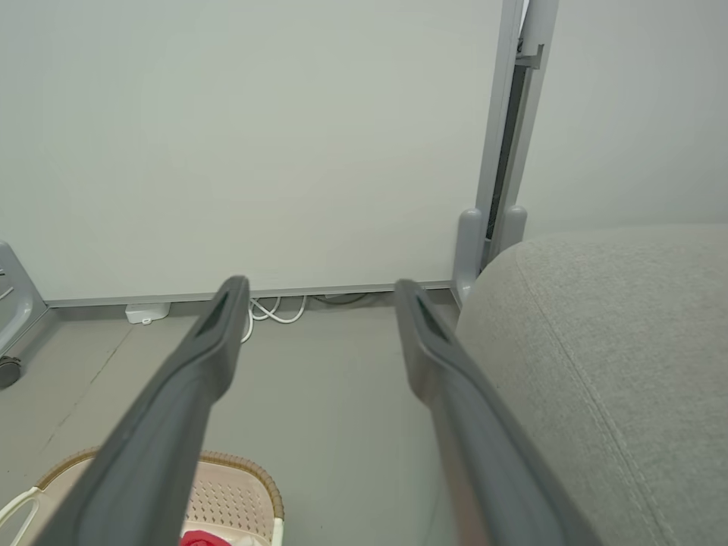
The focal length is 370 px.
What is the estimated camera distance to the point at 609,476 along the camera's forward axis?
221 mm

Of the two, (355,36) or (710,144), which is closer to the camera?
(355,36)

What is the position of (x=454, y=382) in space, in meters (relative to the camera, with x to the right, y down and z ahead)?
(0.017, 0.021, 0.074)

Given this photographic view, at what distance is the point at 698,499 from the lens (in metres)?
0.192

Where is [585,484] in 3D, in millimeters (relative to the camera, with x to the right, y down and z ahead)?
(133, 127, 230)

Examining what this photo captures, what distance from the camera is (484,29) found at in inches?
21.16

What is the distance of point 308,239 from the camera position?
714mm

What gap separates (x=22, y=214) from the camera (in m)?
0.642

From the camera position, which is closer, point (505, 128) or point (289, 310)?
point (505, 128)

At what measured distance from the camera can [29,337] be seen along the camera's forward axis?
0.765 meters

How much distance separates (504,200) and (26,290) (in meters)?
1.014

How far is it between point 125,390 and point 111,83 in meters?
0.545

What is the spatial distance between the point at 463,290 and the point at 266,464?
48.7 cm

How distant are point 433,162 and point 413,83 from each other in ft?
0.433

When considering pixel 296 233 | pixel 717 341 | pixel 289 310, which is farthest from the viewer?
pixel 289 310

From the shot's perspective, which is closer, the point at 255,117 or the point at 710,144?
the point at 255,117

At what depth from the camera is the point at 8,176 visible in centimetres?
59.7

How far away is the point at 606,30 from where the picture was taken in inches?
21.37

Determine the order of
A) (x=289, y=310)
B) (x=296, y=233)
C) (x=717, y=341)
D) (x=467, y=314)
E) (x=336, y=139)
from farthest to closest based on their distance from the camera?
(x=289, y=310) → (x=296, y=233) → (x=336, y=139) → (x=467, y=314) → (x=717, y=341)

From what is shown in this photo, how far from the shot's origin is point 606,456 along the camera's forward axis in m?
0.229

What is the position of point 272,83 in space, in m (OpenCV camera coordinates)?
(-0.141, -0.292, 0.554)

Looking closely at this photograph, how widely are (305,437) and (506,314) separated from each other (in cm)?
39.4

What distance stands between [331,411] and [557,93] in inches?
24.71
